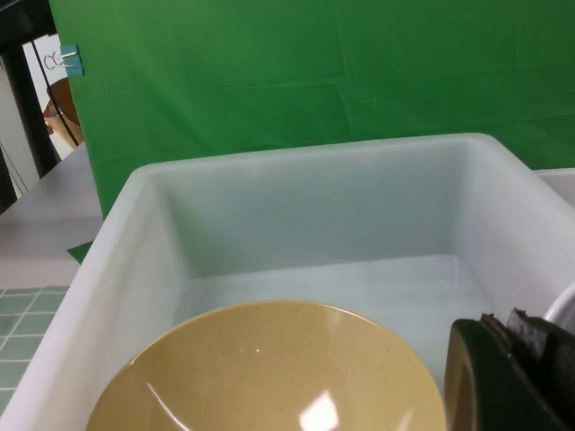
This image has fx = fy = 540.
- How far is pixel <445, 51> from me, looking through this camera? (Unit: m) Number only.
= 0.578
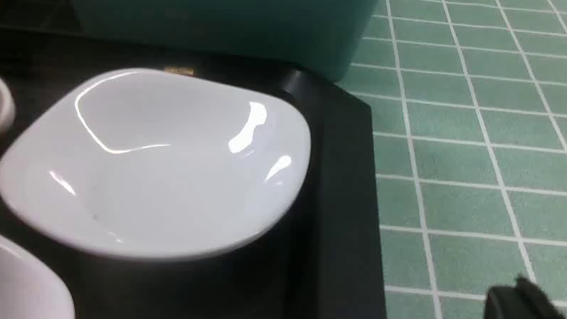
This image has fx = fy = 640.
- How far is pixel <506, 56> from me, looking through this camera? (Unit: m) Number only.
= 0.462
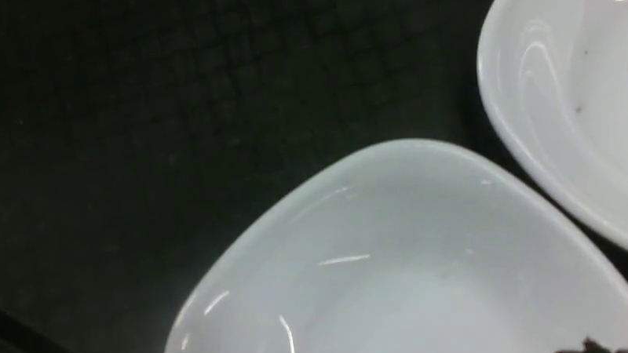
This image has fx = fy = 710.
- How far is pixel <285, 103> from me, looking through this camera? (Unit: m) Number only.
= 0.250
